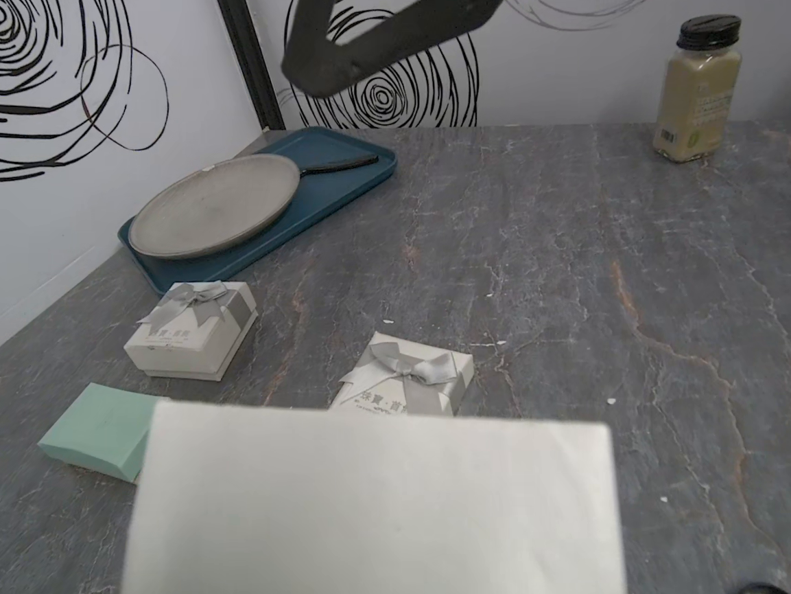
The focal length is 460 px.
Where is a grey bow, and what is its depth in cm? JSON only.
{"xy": [428, 375], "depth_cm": 28.8}
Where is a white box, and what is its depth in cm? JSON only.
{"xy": [382, 399], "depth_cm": 28.7}
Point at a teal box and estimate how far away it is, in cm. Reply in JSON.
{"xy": [94, 439], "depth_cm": 30.5}
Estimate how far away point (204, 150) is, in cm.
69.5
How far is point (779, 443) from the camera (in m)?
0.238
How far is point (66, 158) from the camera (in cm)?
53.7
